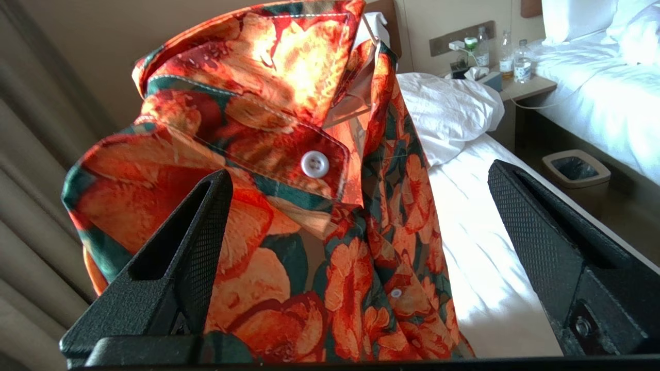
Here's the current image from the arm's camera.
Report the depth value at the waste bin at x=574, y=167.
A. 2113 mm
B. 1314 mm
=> B
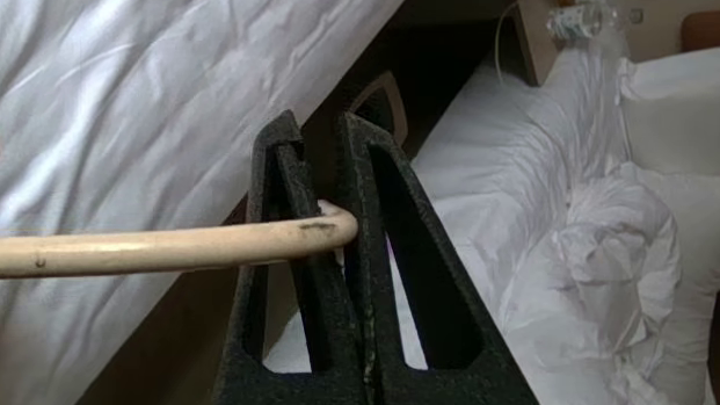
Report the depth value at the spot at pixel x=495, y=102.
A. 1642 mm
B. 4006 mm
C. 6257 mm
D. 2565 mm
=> A
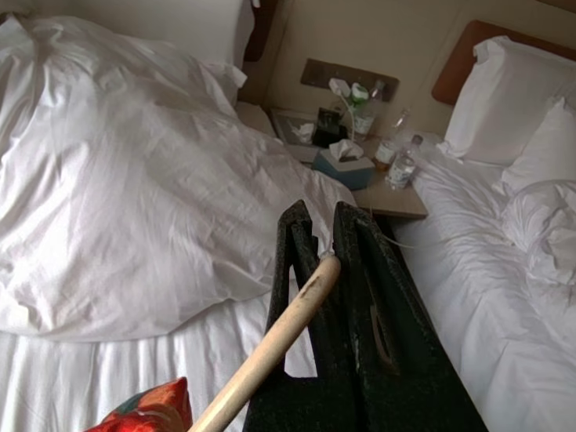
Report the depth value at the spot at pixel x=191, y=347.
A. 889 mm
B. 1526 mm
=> A
